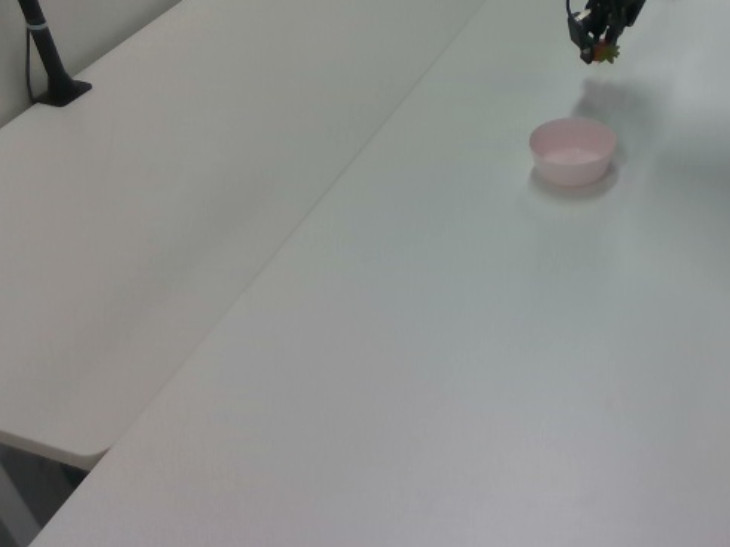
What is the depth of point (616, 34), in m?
1.38
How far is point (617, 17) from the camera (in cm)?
134.3
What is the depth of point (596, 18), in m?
1.31
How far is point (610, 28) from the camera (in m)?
1.39
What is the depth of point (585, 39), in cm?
132.7
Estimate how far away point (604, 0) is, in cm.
127.8
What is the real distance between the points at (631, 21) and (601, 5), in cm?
9.7
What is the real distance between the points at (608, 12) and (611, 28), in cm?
7.9
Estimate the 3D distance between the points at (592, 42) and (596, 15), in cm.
5.2
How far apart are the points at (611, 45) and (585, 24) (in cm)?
11.6
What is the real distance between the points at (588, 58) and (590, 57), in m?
0.007
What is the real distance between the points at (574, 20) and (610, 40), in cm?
12.0
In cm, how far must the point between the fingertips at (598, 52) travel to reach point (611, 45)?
2.3
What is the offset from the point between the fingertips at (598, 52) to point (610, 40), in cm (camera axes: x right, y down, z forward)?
1.8, -1.8, -0.4
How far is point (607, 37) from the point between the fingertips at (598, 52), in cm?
2.7
